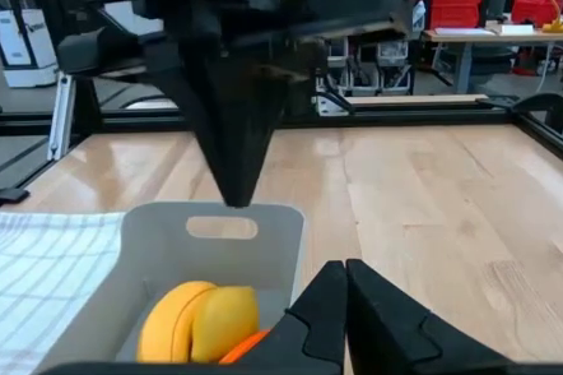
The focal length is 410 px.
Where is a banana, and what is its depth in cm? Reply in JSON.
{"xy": [163, 348], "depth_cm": 25.6}
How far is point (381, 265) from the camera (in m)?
0.37
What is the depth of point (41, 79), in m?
3.71
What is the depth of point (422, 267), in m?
0.37
